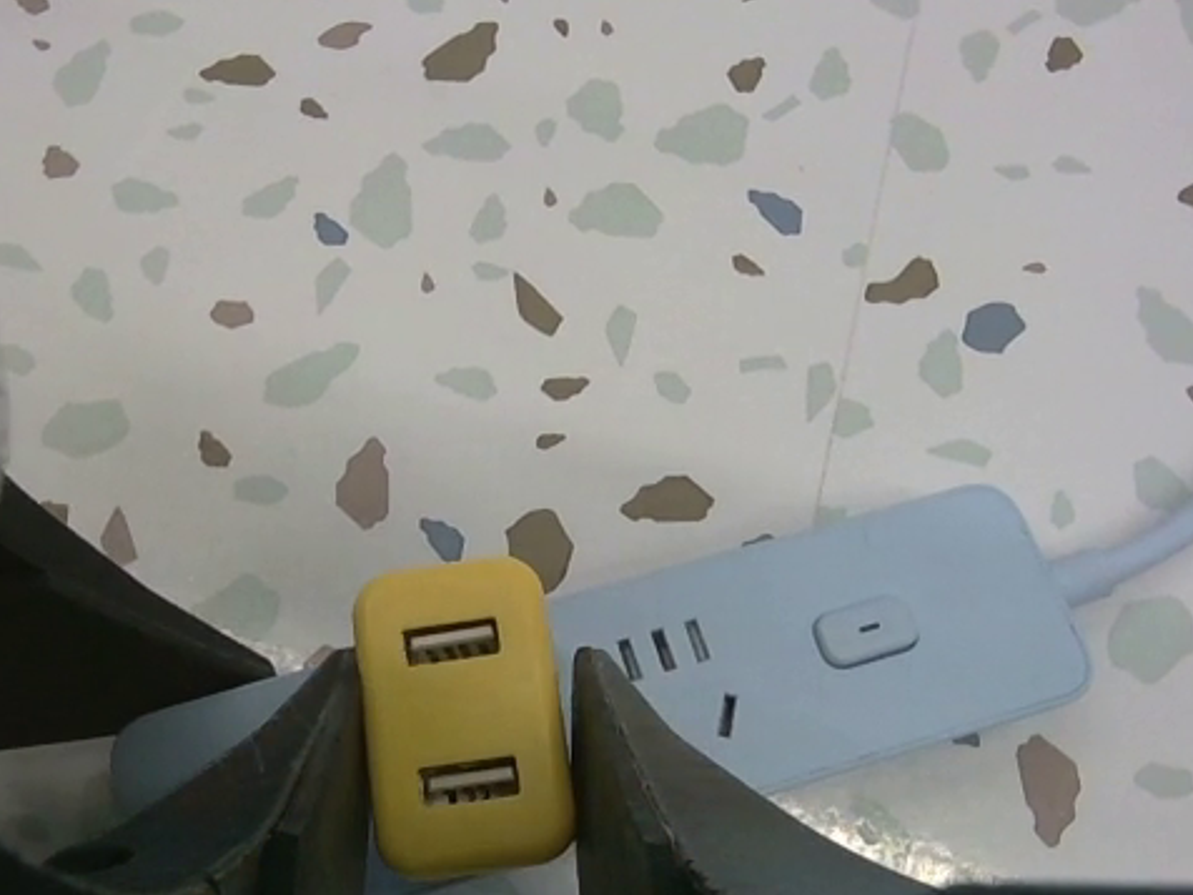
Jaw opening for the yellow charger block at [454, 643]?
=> 25 millimetres.
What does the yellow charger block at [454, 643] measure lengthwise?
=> 40 millimetres.
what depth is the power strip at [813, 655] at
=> 161 millimetres.
